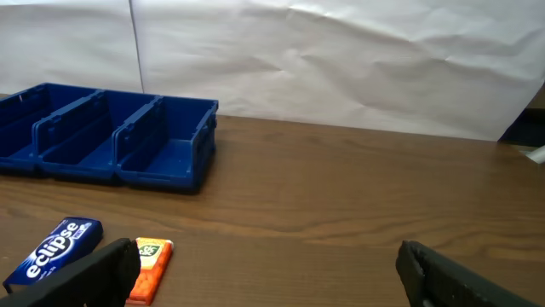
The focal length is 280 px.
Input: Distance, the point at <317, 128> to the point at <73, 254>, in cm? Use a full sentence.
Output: The direct distance between the point at <317, 128> and the point at <73, 254> works out to 46.8 cm.
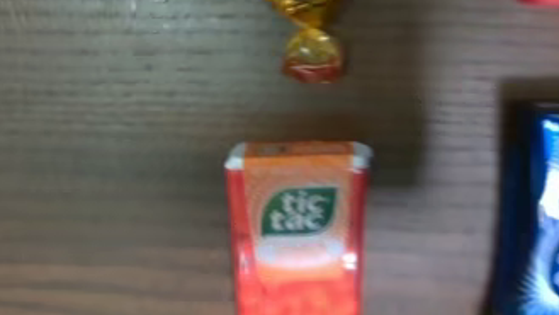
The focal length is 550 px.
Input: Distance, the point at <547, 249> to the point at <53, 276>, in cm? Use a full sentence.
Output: The direct distance between the point at <547, 249> and the point at <53, 276> works out to 14.1 cm.
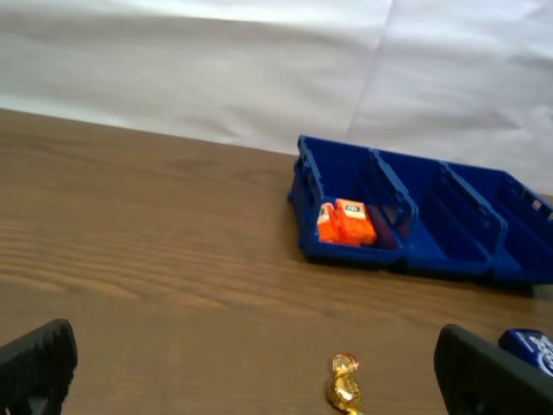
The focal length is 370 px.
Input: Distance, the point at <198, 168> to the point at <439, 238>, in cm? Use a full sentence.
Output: The direct distance between the point at <198, 168> and the point at <439, 238> works out to 33.1 cm.
